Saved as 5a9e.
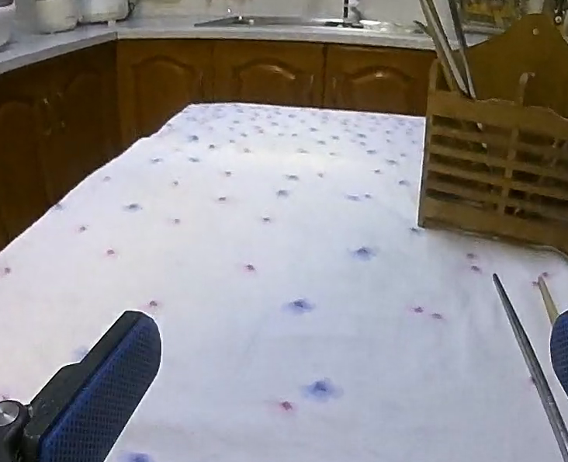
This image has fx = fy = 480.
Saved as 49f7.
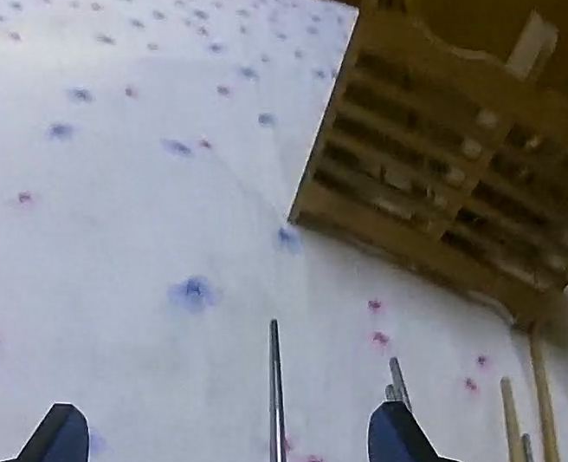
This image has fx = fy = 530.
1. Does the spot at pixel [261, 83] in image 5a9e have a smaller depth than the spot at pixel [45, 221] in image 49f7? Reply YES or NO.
NO
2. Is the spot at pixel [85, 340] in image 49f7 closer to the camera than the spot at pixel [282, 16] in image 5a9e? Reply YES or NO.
YES
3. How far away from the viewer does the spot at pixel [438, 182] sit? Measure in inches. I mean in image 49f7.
9
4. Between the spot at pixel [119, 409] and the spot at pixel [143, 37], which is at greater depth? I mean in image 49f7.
spot at pixel [143, 37]
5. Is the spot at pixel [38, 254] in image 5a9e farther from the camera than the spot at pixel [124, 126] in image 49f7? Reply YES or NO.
YES
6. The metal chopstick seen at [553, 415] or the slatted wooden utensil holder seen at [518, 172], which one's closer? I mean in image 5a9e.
metal chopstick
